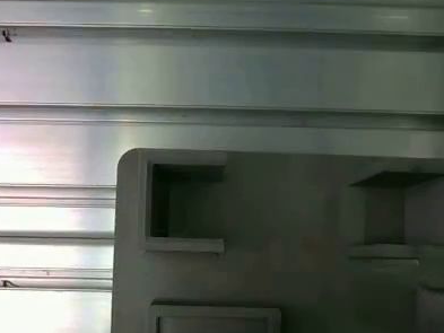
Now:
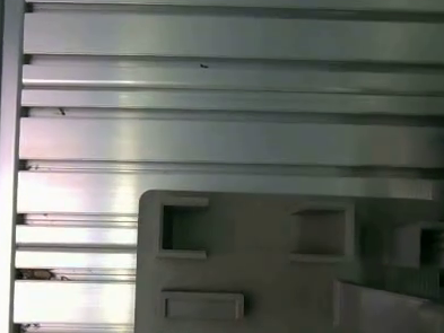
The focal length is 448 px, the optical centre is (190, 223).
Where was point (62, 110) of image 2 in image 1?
[6, 31]
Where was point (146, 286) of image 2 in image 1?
[128, 295]
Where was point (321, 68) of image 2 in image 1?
out of view
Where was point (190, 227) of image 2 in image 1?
[197, 205]
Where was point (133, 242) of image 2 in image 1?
[110, 228]
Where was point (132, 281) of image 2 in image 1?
[108, 288]
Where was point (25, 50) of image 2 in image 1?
out of view
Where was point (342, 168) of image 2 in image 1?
[425, 118]
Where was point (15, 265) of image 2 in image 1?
out of view
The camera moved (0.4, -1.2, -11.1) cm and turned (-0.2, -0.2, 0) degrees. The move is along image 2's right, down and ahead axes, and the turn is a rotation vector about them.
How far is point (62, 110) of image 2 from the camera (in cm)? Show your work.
In image 1: (6, 31)
Lens distortion: small
Without the rotation = (6, 31) rotated by (0.2, 0.2, 0) degrees = (8, 29)
Shift in y = 29 − 110 = -81 px
Pixels from centre = 29 − 223 = -194 px
Depth = (focal length × move down − pixels from centre × move ahead) ÷ shift = (448 × (-1.2) − (-194) × (-11.1)) ÷ (-81) = (-537.6 − 2153.4) ÷ (-81) = -2691 ÷ (-81) = 33.2 cm
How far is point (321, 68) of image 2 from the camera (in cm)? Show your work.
In image 1: out of view, so can't triangulate
Estimated depth ≈ 33.2 cm
